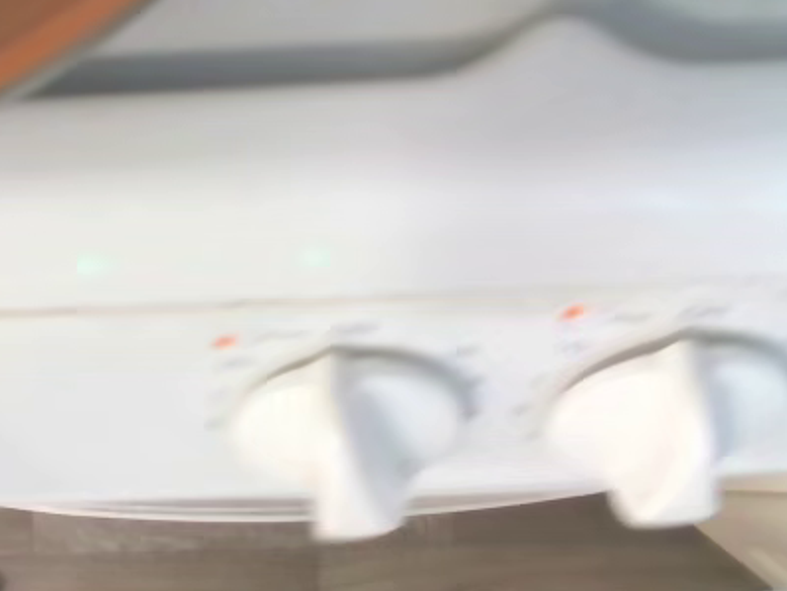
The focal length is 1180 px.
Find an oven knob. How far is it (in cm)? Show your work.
Location: (347, 422)
Endpoints: (295, 486), (429, 359)
Size in the image = √((429 − 295)² + (486 − 359)²) = 185 px
Physical size ≈ 4.0 cm
Depth = focal length × physical size / size in the image = 1180 × 4.0 / 185 = 25.5 cm
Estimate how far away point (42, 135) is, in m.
0.210
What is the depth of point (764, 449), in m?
0.291
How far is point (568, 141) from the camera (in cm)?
20.8
